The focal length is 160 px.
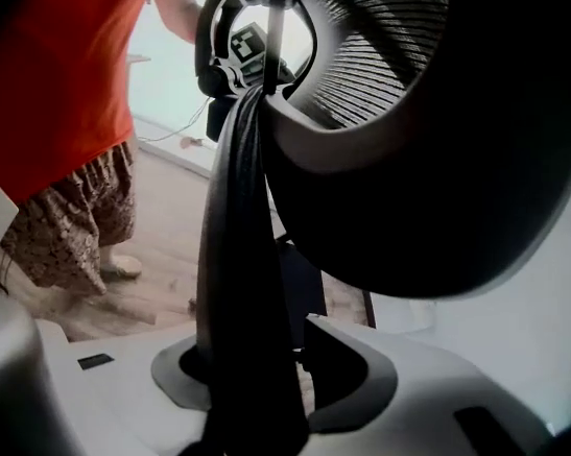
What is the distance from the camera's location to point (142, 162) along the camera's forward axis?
96.0cm

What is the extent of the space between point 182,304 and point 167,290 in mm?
111

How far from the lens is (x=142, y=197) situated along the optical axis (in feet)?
2.779

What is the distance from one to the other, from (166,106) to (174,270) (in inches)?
63.46

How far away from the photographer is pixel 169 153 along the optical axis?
1.114 m

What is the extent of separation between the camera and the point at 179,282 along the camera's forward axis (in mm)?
767

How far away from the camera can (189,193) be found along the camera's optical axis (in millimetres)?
1121

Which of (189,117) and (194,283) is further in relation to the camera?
(189,117)

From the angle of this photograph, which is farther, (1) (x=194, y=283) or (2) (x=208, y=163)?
(2) (x=208, y=163)

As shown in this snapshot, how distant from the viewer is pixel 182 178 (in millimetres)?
1144

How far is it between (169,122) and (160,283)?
5.124 ft

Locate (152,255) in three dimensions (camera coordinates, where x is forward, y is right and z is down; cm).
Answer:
(73.8, -77.0, 15.6)

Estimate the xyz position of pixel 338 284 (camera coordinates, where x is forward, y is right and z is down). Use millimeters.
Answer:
(1747, 629, 658)

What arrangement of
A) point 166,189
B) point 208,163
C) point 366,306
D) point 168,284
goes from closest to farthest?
point 168,284 → point 166,189 → point 208,163 → point 366,306

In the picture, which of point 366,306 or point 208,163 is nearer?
point 208,163

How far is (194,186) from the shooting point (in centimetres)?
119.0

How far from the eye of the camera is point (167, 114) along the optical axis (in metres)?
1.151

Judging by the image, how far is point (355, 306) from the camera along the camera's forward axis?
173.2cm

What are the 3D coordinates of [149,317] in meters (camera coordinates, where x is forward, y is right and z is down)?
(0.569, -0.681, 0.455)

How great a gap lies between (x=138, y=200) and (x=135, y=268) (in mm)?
492

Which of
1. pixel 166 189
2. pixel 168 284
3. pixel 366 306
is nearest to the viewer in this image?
pixel 168 284

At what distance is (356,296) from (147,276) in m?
2.127

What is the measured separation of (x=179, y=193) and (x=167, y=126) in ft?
2.928
